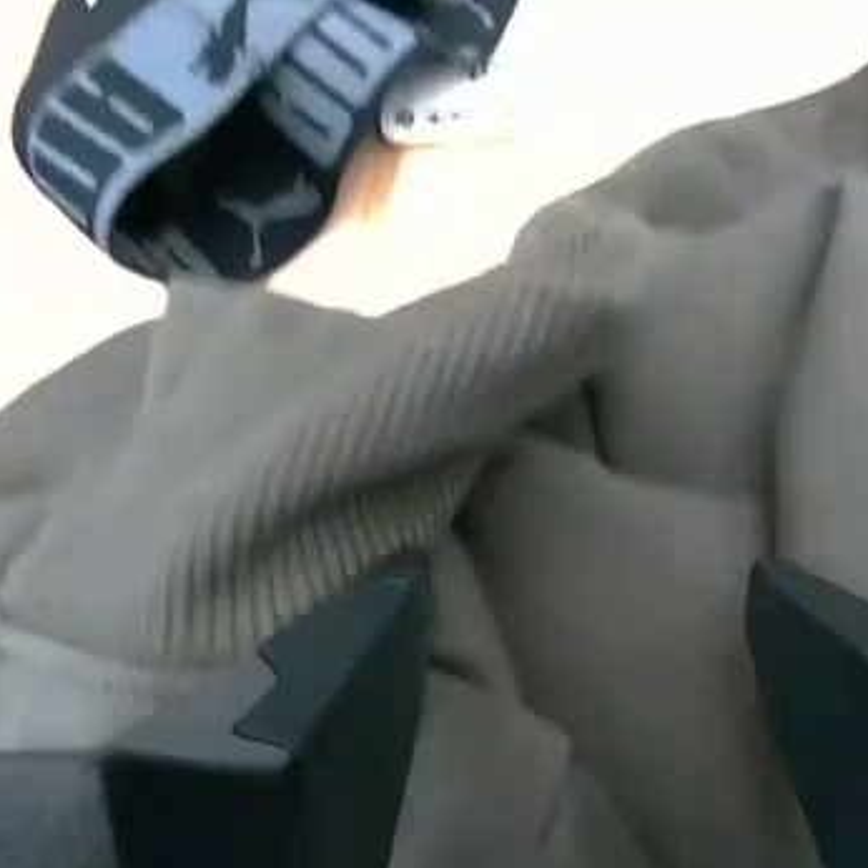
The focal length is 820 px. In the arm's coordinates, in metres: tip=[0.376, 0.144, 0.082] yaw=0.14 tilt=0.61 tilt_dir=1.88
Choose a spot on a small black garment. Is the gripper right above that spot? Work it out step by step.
Small black garment: at (199, 96)
Going straight down, the gripper lands at: (604, 615)
Gap right in the picture ≈ -0.087 m
Gap up in the picture ≈ 0.112 m
Picture right, in the arm's axes = (cos(yaw), sin(yaw)) = (cos(0.14), sin(0.14)) = (0.990, 0.140)
Picture up, in the arm's axes = (-sin(yaw), cos(yaw)) = (-0.140, 0.990)
Move = gap right × picture right + gap up × picture up = -0.087 × (0.990, 0.140) + 0.112 × (-0.140, 0.990) = (-0.102, 0.099) m
Target = tip + move = (0.376, 0.144) + (-0.102, 0.099) = (0.274, 0.243) m
Length of the move = √((-0.102)² + 0.099²) = 0.142 m
Lined up (within 0.02 m)? 0.142 ≥ 0.02, so no
